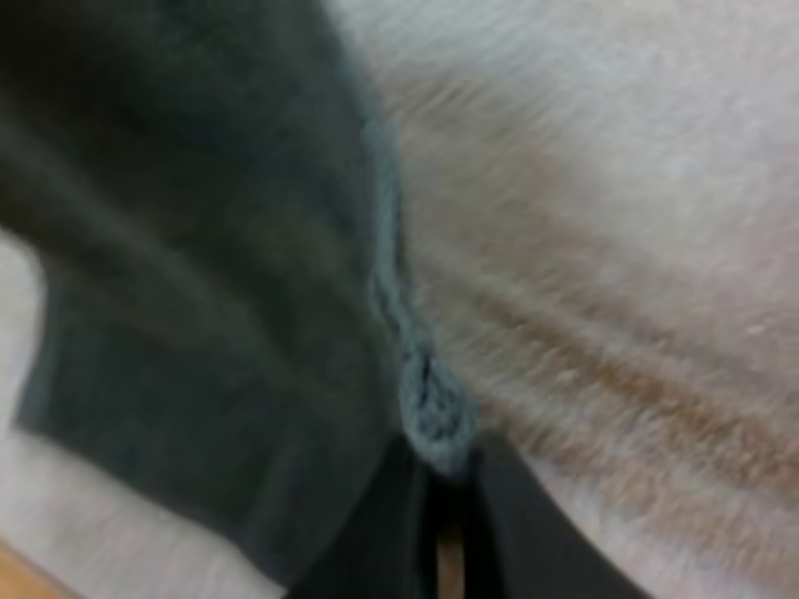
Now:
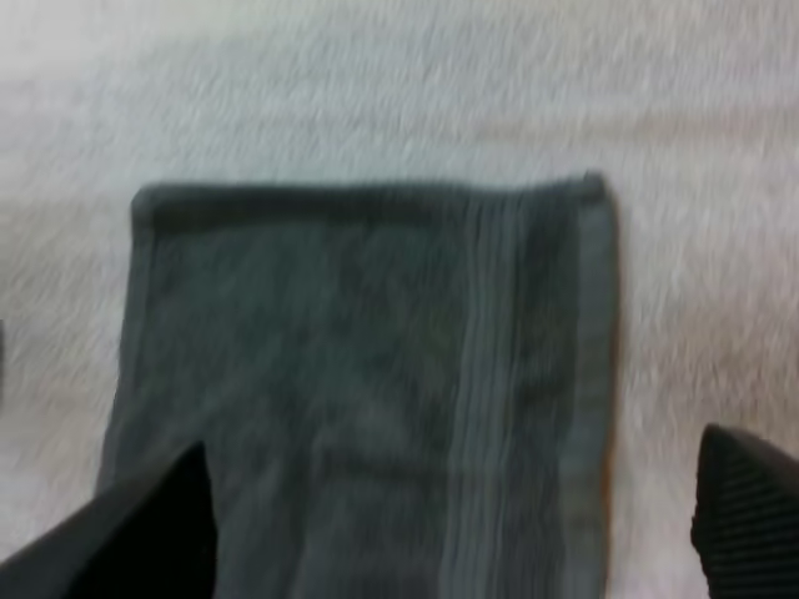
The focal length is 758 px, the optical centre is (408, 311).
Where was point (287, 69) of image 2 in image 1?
out of view
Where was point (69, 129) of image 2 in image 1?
out of view
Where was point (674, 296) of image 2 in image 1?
out of view
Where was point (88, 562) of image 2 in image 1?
on the gripper
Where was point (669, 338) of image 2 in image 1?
out of view
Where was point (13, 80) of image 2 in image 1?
out of view
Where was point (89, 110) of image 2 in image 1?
out of view
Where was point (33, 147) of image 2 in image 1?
out of view
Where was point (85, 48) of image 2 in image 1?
out of view
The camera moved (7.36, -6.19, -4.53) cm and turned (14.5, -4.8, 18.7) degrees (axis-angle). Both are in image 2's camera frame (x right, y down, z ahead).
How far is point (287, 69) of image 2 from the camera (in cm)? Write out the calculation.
Same point in image 1: out of view, so can't triangulate
Depth ~ 47.4 cm
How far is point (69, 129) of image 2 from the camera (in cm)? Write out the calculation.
Same point in image 1: out of view, so can't triangulate
Depth ~ 54.0 cm
